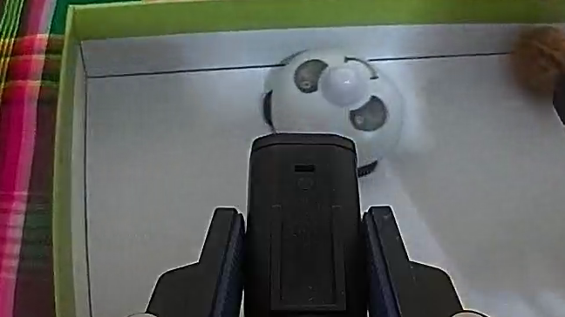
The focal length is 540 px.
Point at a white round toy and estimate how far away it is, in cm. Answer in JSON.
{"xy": [318, 90], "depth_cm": 17.3}
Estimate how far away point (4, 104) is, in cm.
17.0
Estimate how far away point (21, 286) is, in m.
0.134
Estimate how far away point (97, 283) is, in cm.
14.0
